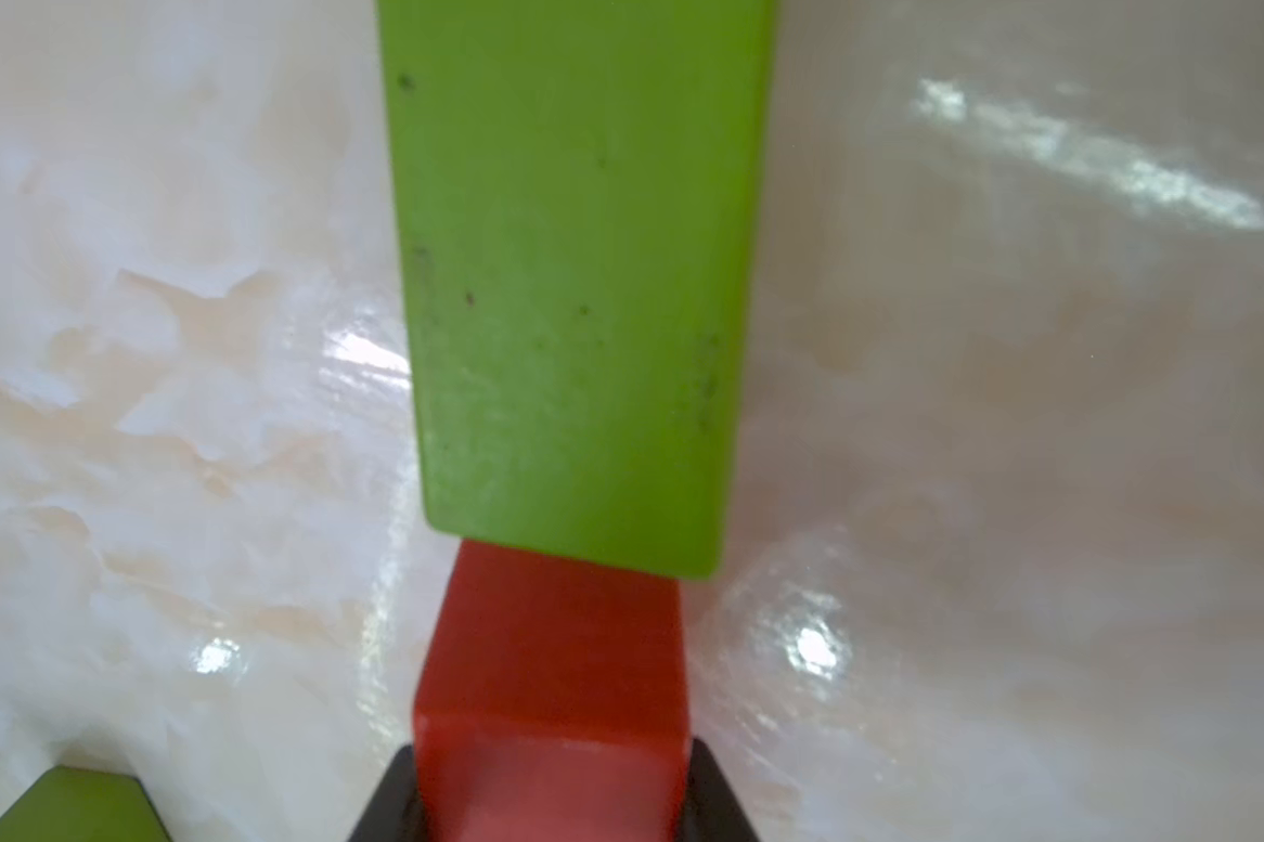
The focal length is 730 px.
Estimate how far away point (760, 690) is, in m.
0.111
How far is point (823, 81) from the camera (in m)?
0.078
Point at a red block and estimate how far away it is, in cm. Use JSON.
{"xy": [517, 838], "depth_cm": 8.1}
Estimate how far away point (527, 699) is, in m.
0.077
